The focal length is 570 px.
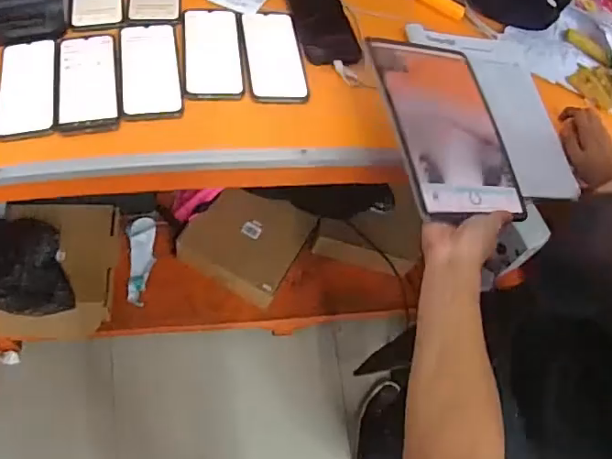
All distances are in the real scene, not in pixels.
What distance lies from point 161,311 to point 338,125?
0.745 m

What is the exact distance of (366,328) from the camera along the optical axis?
1.583 m

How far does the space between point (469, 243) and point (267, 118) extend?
0.307 m

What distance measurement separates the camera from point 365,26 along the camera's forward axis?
0.809m

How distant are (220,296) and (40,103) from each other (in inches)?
29.76

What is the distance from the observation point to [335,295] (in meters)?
1.463

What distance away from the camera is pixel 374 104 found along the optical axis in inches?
30.21

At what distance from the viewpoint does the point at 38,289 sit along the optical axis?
109.8 centimetres

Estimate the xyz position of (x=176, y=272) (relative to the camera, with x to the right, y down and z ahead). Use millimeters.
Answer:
(-303, 101, 1292)

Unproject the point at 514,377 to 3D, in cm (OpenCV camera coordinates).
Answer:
(21.2, 13.8, 52.1)

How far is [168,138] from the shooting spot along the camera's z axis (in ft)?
2.238

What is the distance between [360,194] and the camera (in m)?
1.329

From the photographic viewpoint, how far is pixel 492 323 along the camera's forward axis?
538 mm

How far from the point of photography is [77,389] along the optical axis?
4.057ft

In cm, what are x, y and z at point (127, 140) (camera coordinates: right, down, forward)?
(-21.5, -11.3, 66.1)
